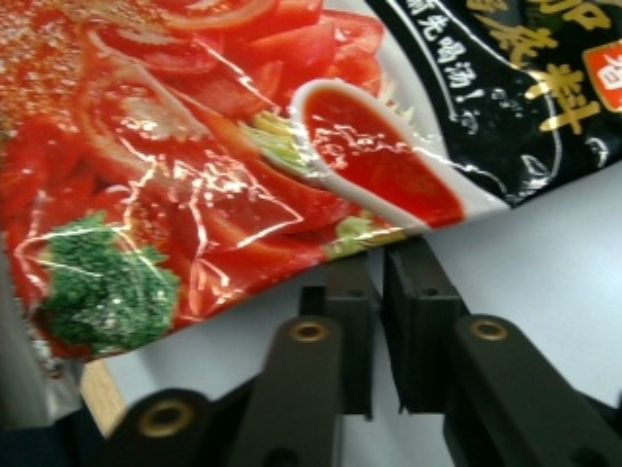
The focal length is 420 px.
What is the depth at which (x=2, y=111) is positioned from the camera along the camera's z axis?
0.097 metres

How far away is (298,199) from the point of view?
89 millimetres

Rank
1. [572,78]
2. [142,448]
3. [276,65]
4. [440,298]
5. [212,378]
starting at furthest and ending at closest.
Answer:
[212,378], [572,78], [276,65], [440,298], [142,448]

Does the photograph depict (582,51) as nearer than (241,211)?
No

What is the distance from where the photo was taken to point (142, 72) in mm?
97

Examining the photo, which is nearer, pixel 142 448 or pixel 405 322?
pixel 142 448

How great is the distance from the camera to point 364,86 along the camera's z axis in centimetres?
9.3

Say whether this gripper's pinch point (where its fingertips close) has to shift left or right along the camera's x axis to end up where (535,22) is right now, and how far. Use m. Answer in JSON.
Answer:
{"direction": "right", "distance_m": 0.040}

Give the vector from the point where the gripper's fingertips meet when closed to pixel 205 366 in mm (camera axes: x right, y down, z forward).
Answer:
(-52, 39, 36)

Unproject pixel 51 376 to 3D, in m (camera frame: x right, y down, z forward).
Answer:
(-0.055, 0.031, 0.094)

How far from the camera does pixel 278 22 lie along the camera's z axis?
3.82 inches

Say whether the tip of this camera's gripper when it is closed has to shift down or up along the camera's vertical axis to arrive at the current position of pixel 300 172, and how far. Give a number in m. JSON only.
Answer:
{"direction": "up", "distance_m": 0.019}

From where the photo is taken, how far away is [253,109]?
93 mm

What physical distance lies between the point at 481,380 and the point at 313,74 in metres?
0.070

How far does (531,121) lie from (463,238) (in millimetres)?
54

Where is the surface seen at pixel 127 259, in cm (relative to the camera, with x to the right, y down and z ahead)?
(-3.7, 0.5, 8.7)

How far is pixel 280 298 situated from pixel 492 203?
0.080 metres

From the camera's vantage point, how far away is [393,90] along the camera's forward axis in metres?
0.093

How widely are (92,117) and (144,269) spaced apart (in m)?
0.036

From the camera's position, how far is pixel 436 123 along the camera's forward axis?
9.1 centimetres

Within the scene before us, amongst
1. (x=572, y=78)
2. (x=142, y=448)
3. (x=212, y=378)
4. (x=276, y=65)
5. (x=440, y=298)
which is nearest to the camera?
(x=142, y=448)

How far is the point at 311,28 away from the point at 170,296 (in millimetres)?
66

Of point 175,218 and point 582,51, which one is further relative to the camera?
point 582,51

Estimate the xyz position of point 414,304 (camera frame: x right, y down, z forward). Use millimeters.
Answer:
(19, 13, 75)

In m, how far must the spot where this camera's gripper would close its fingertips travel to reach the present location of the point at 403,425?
0.051

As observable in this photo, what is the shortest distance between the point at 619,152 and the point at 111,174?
111 millimetres

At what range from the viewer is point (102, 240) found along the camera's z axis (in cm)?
8.8
